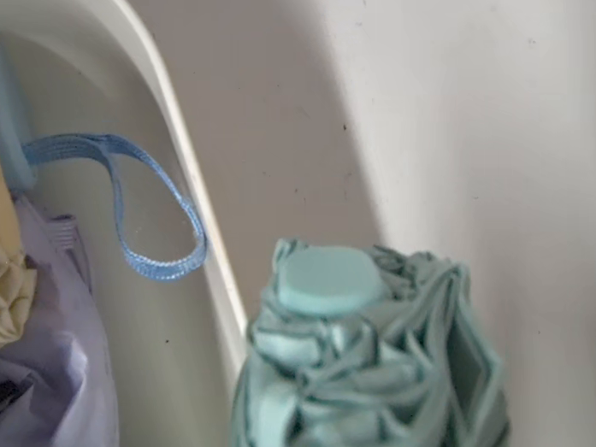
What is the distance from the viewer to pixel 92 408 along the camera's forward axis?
0.148m

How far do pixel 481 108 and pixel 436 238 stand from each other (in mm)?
51

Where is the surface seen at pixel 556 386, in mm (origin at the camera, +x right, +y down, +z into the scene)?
(105, 61, 228)

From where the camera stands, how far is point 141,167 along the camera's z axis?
8.09 inches

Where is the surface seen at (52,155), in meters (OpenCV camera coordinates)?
(-0.069, -0.018, 0.167)

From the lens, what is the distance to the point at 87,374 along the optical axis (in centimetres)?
14.6

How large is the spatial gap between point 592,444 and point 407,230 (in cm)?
11.3

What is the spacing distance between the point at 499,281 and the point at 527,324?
20 millimetres

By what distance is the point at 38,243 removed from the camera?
0.157m

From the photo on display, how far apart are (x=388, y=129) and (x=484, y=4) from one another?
62 millimetres

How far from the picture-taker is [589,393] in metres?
0.230

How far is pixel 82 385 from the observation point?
0.146m

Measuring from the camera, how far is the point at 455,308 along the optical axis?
2.97 inches

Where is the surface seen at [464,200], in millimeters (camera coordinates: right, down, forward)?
(66, -8, 224)

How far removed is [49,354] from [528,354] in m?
0.175

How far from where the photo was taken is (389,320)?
70 millimetres

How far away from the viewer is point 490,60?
22.6 cm
